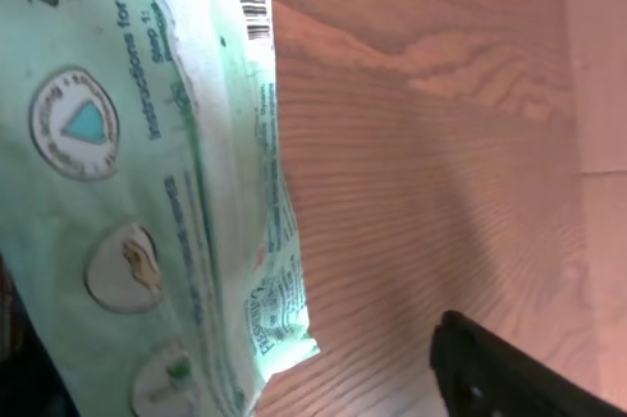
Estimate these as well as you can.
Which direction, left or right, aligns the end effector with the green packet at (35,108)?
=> My answer: left.
